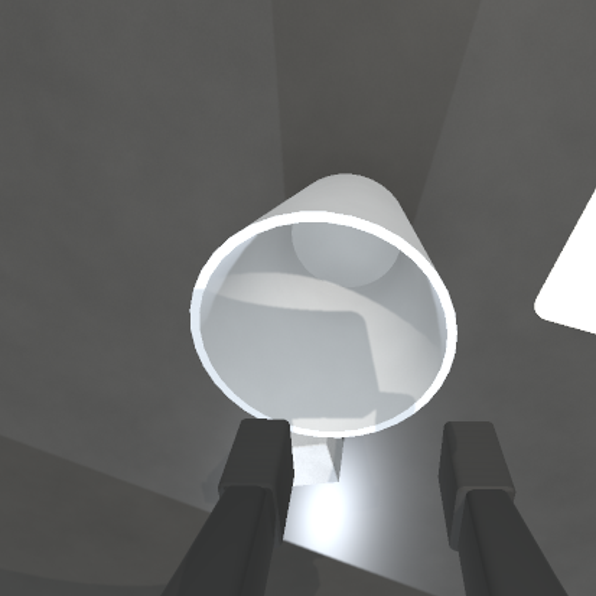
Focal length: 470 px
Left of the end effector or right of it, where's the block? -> Easy: left.
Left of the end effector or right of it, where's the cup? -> Easy: left.
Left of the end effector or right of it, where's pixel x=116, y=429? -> Easy: left.
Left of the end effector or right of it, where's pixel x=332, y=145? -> Easy: left.
